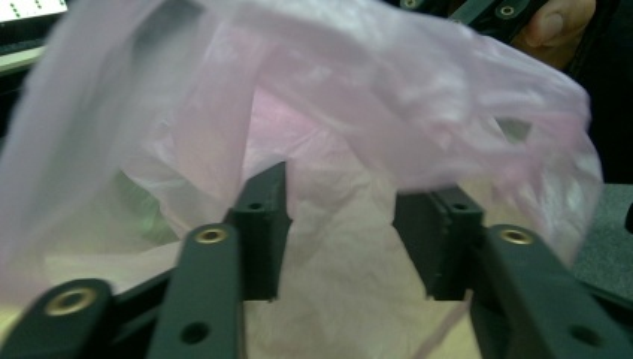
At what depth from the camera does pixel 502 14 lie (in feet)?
0.48

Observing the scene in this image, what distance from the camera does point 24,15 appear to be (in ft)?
5.04

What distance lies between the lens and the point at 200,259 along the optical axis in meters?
0.06

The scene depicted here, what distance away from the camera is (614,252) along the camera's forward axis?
1033 millimetres
